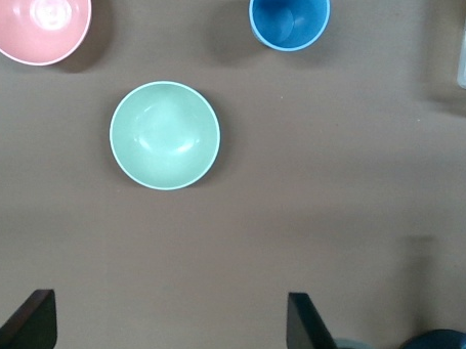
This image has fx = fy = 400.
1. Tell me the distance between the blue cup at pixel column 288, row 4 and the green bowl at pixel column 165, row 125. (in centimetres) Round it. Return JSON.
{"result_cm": 22}
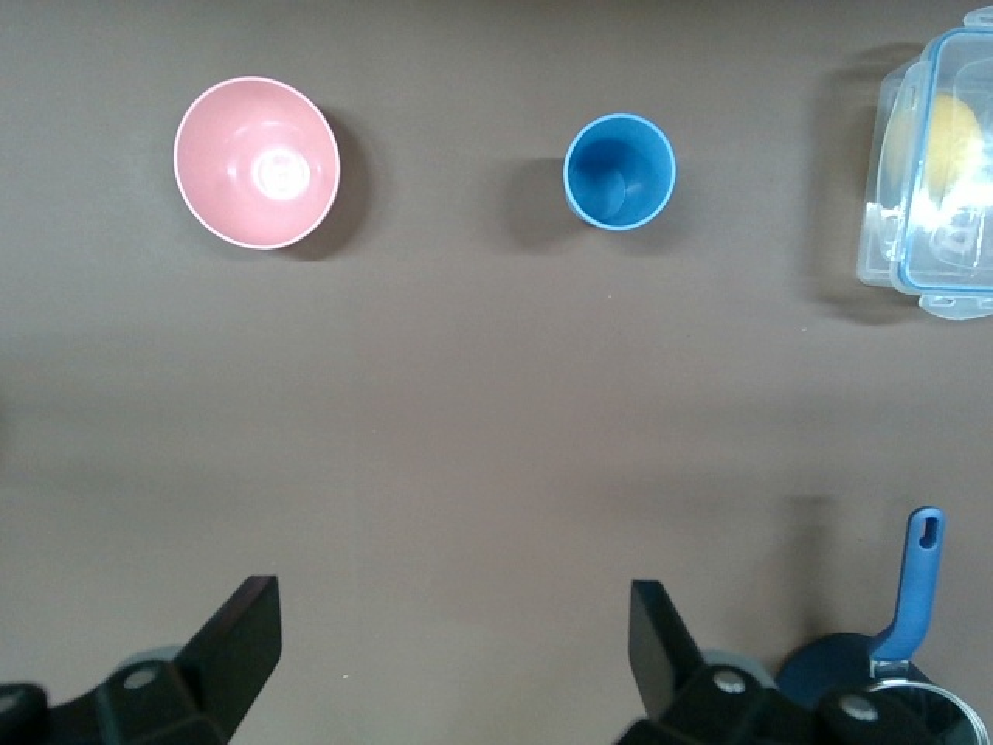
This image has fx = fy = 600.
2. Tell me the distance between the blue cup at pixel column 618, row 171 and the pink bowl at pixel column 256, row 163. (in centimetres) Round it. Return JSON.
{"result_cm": 32}
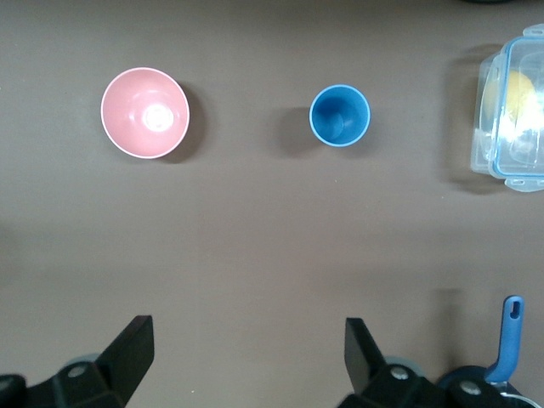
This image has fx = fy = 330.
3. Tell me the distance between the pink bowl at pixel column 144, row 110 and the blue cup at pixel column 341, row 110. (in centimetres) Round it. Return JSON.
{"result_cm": 32}
